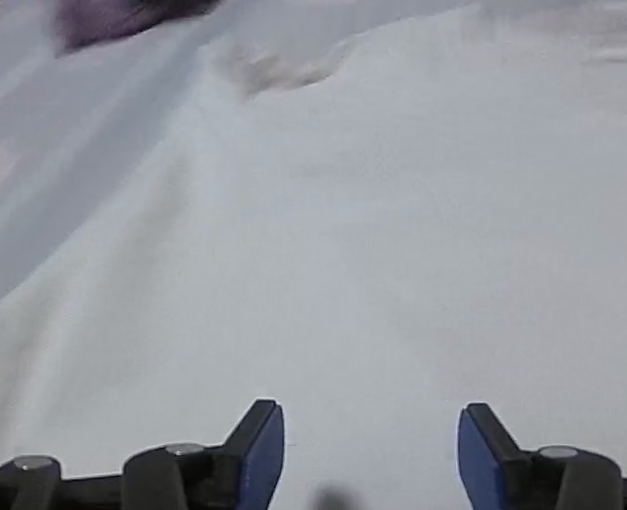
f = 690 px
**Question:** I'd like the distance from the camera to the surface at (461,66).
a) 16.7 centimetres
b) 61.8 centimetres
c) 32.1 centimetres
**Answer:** c

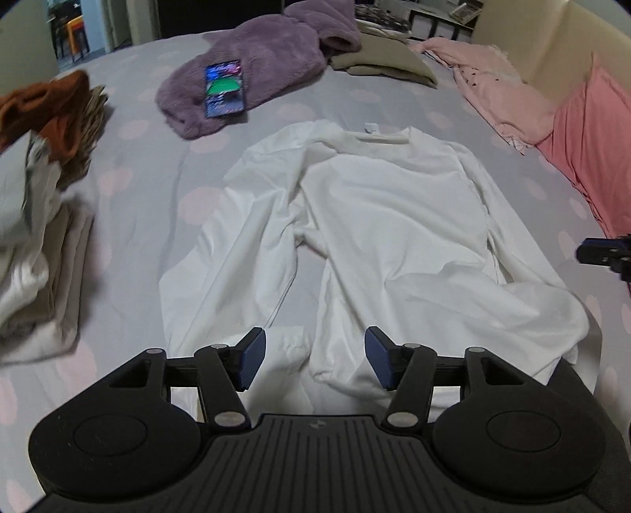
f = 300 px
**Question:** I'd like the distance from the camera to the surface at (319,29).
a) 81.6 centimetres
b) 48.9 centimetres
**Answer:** b

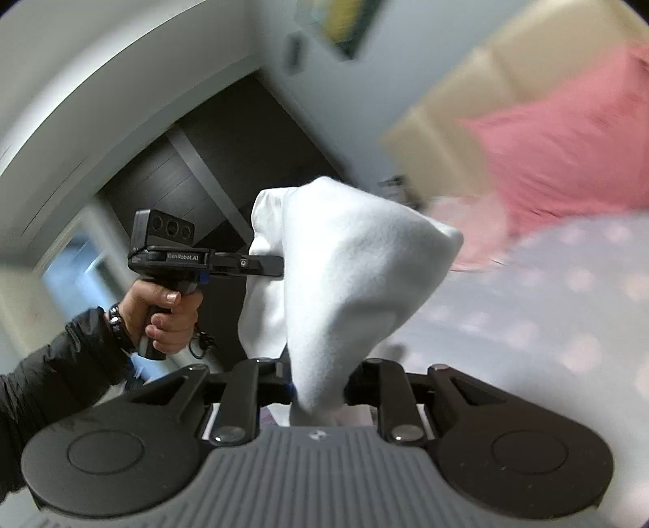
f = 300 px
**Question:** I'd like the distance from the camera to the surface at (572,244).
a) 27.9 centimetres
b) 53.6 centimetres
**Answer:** b

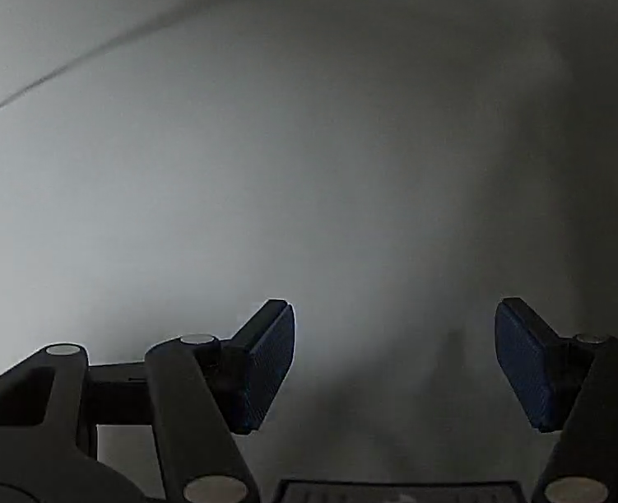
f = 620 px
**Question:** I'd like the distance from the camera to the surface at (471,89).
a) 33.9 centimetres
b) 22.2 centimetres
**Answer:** b

